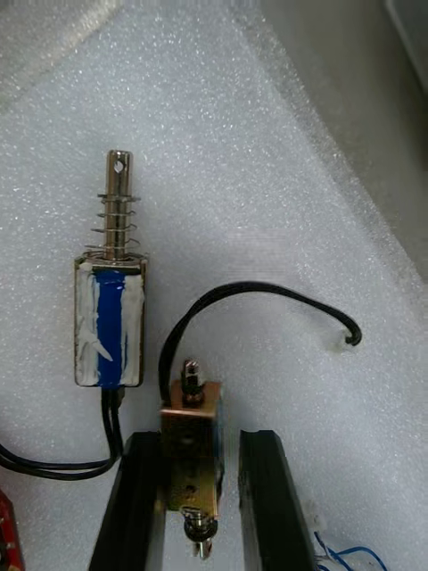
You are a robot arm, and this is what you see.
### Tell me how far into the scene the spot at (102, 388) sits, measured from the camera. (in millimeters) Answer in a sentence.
The depth of the spot at (102, 388) is 94 mm.

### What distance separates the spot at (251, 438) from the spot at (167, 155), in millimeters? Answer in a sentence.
The estimated distance from the spot at (167, 155) to the spot at (251, 438) is 77 mm.

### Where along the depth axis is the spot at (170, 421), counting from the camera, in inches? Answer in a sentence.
Looking through the camera, the spot at (170, 421) is about 3.5 in away.

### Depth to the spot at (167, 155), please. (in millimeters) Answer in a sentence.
The range from the camera to the spot at (167, 155) is 85 mm.

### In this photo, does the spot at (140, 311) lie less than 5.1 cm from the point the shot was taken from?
no

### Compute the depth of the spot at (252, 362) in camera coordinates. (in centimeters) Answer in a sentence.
The estimated depth of the spot at (252, 362) from the camera is 10.1 cm.

